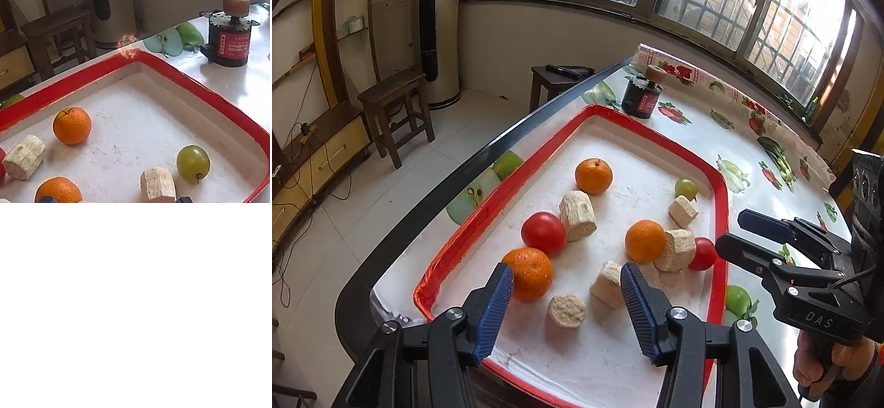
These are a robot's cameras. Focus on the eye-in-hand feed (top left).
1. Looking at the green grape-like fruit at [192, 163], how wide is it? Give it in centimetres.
2.8
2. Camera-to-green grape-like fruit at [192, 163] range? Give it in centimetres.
18.2
